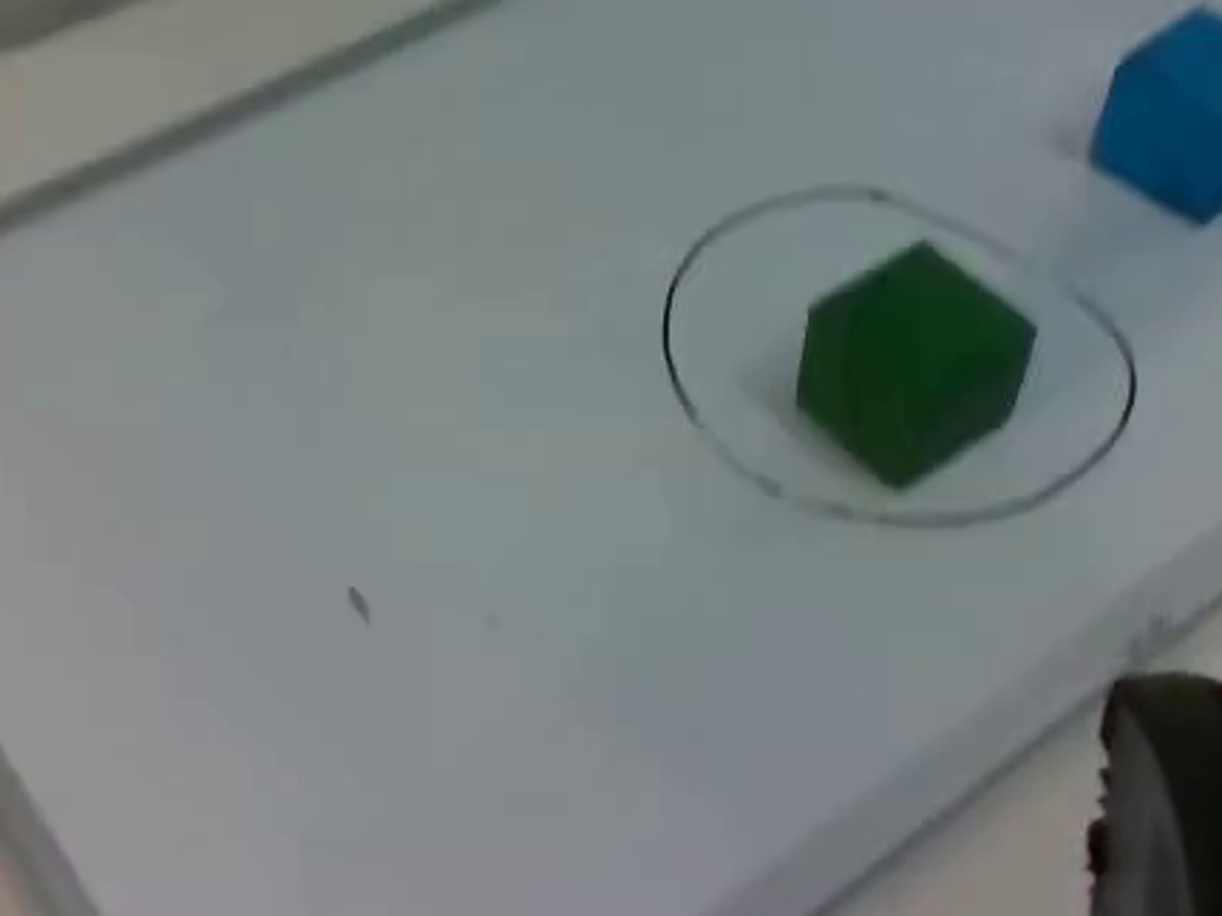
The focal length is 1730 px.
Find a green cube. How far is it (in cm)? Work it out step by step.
Pixel: (917, 350)
Edge pixels: (841, 443), (979, 281)
Size in pixels = √((979 − 841)² + (443 − 281)²) = 213 px
Real size ≈ 6.3 cm
Depth = focal length × real size / size in pixels = 1730 × 6.3 / 213 = 51.2 cm
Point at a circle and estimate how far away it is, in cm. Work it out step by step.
Pixel: (766, 262)
Edge pixels: (676, 275), (1102, 461)
Size in pixels = √((1102 − 676)² + (461 − 275)²) = 465 px
Real size ≈ 15.2 cm
Depth = focal length × real size / size in pixels = 1730 × 15.2 / 465 = 56.6 cm
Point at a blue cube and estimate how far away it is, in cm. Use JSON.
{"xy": [1209, 100], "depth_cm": 57.8}
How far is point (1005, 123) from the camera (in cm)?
65.2
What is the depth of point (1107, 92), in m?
0.60
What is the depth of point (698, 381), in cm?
56.5
